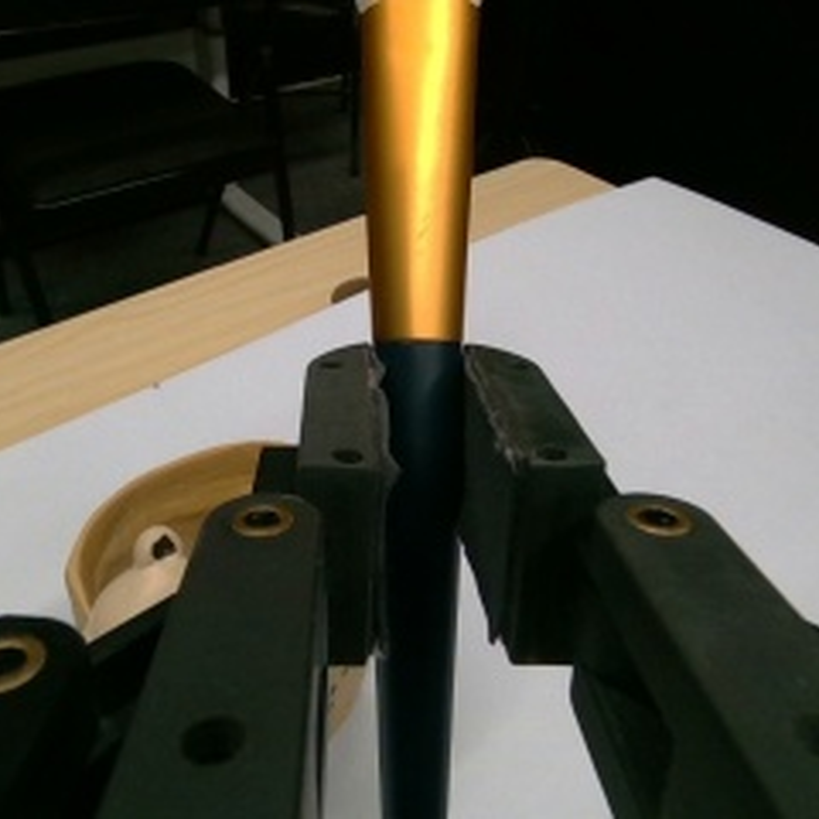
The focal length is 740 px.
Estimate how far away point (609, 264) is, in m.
0.441
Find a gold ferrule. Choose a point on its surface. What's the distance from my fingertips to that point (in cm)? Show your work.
Where the fingertips would meet: at (431, 458), depth: about 11.4 cm
Gold ferrule: at (421, 127), depth: about 8.7 cm
Ahead = object depth - fingertip depth = 8.7 - 11.4 = -2.7 cm
Right of the fingertips: about -0.3 cm
Down from the fingertips: about -4.1 cm
Total distance = sqrt(ahead^2 + right^2 + down^2) = sqrt((-2.7)^2 + (-0.3)^2 + (-4.1)^2) = 4.9 cm
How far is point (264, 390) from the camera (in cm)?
34.5
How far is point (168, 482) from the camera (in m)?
0.207
